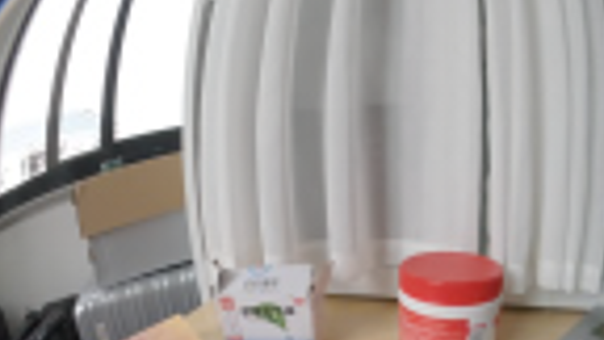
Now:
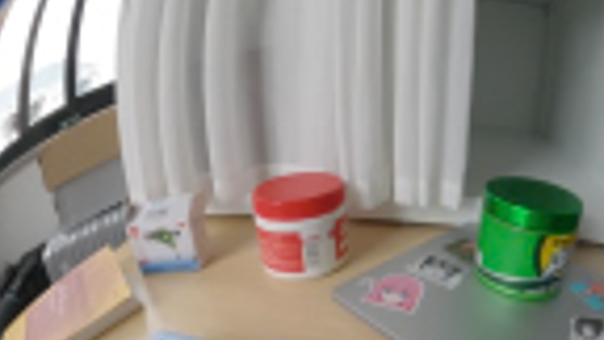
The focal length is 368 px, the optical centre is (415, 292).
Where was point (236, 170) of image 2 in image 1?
[359, 242]
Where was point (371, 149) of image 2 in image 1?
[524, 229]
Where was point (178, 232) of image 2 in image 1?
[291, 310]
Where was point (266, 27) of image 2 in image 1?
[389, 82]
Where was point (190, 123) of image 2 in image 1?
[295, 182]
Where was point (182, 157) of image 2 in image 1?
[285, 221]
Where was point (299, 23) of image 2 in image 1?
[429, 83]
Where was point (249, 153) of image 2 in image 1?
[370, 225]
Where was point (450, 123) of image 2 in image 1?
[596, 205]
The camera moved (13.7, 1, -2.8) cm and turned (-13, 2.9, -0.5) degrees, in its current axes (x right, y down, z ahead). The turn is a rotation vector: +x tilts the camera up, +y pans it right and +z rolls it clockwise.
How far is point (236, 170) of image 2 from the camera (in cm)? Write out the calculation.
In image 1: (359, 242)
Lens distortion: too large to triangulate
Estimated depth ≈ 38.9 cm
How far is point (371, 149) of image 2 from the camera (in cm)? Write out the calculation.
In image 1: (524, 229)
Lens distortion: too large to triangulate
Estimated depth ≈ 36.0 cm
